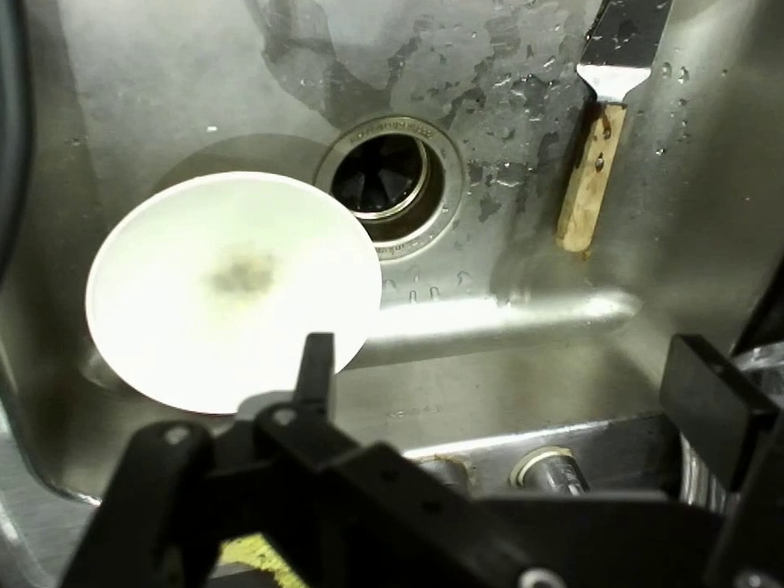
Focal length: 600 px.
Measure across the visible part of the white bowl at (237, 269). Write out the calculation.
Physical size ≈ 17.1 cm
Edges: (94, 342), (366, 234)
Size in pixels = √((366 - 94)² + (342 - 234)²) = 293 px
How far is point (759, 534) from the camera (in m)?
0.08
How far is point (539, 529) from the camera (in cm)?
8.8
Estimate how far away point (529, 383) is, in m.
0.50
